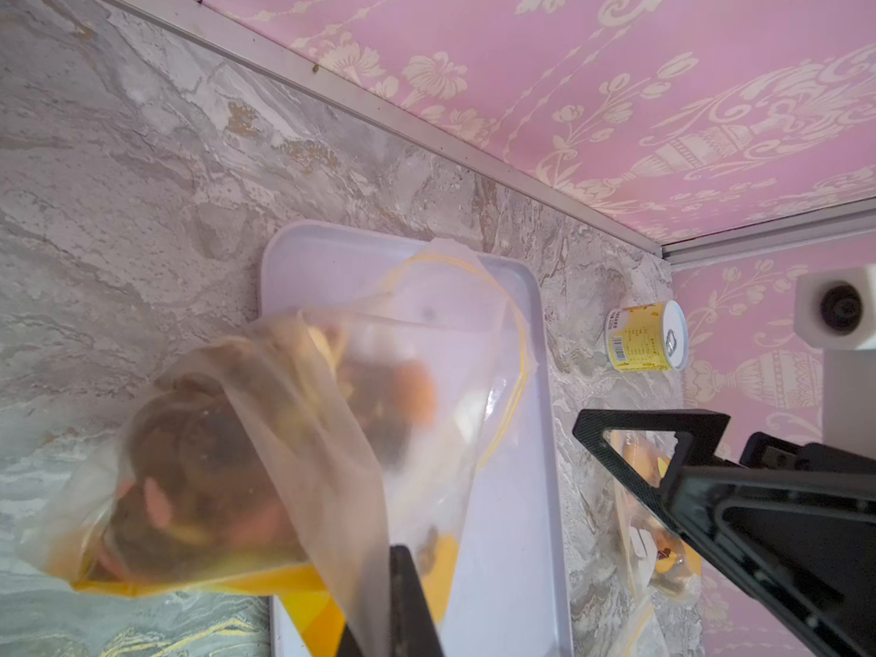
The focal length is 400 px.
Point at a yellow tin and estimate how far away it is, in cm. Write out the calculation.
Location: (647, 332)
Endpoints: (605, 337), (687, 335)
Size in the image = sqrt((687 - 605)^2 + (337 - 335)^2) = 82 px
Physical size ≈ 9.4 cm
Depth = focal length * physical size / size in the image = 400 * 9.4 / 82 = 45.9 cm
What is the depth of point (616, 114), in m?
0.338
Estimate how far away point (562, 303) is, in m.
0.425
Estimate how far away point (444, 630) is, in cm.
27.9
